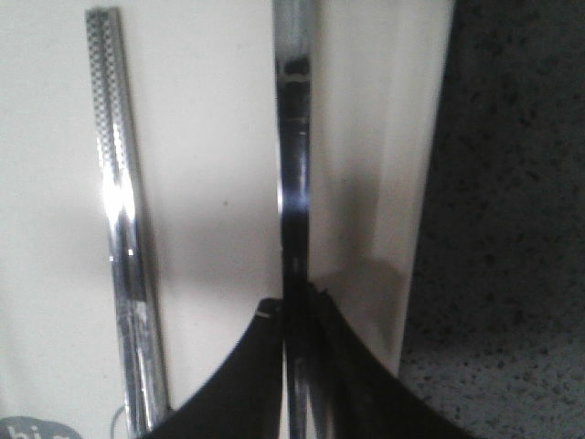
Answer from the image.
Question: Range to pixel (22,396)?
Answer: 6 inches.

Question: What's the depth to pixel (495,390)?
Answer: 5 inches.

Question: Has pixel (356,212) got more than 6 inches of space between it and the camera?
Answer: No.

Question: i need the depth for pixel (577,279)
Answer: 5 inches.

